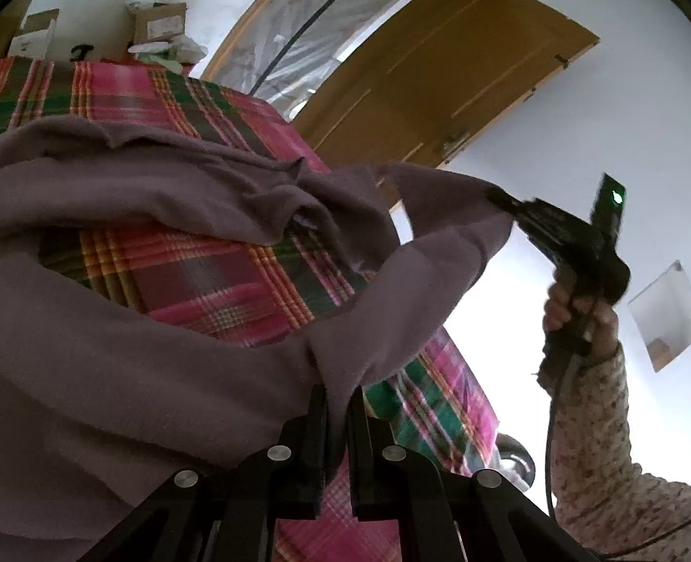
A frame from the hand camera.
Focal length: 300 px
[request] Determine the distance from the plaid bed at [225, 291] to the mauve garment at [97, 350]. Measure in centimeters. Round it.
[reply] About 11 cm, straight-line.
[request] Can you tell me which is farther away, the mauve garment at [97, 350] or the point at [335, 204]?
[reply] Looks like the point at [335, 204].
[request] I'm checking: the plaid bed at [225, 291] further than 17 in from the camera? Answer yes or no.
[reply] No.
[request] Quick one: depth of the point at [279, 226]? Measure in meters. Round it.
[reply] The point at [279, 226] sits about 0.27 m away.
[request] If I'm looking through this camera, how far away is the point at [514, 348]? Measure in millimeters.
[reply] Approximately 1315 mm.
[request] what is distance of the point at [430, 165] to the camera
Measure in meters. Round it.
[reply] Around 1.24 m.
